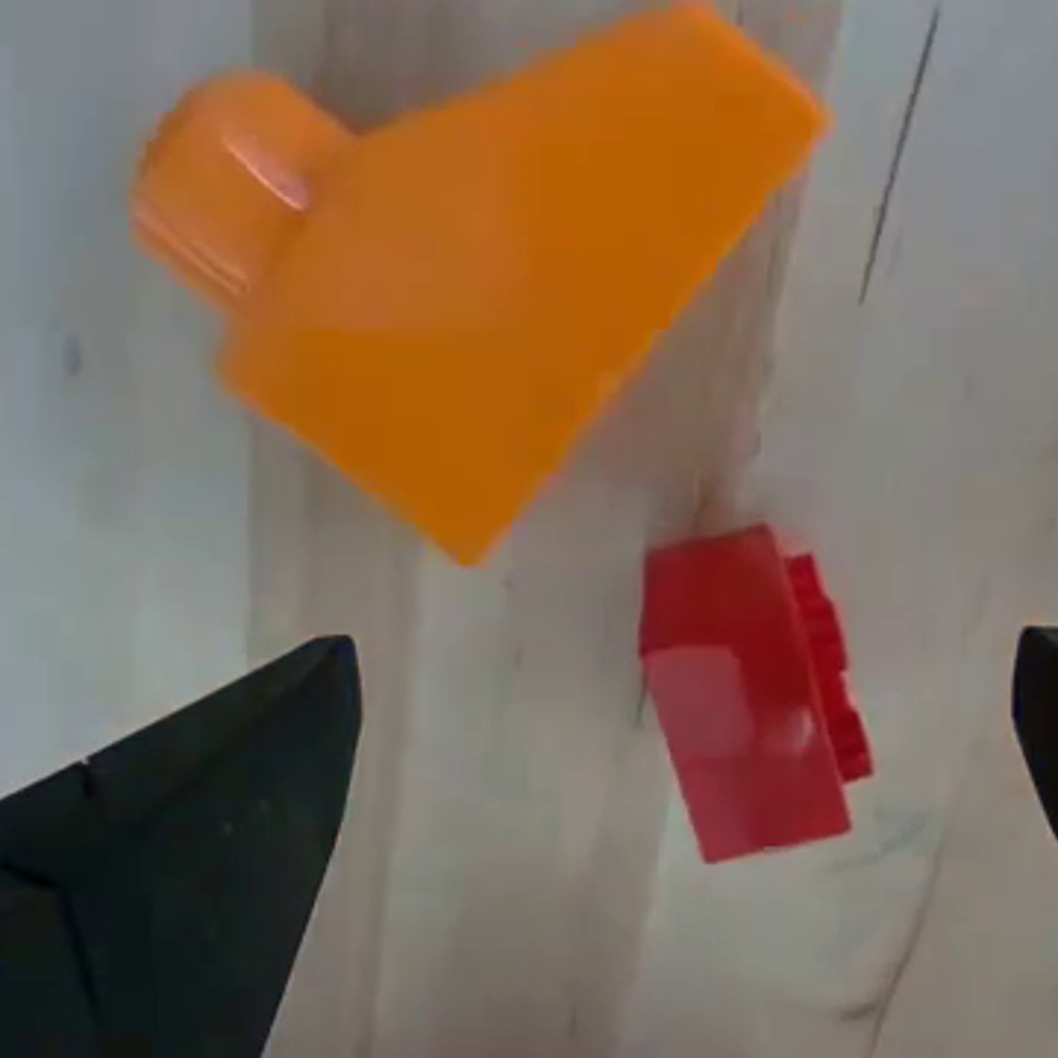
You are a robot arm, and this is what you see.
Q: Where would you grab the red block at (745, 642), its right or left side, to pull it out toward the nearest side edge of the image?
A: right
Q: Supposing the image were spun a quarter turn twice, would the orange block at (456, 260) lie to the right or left of the red block at (745, 642)?
A: right
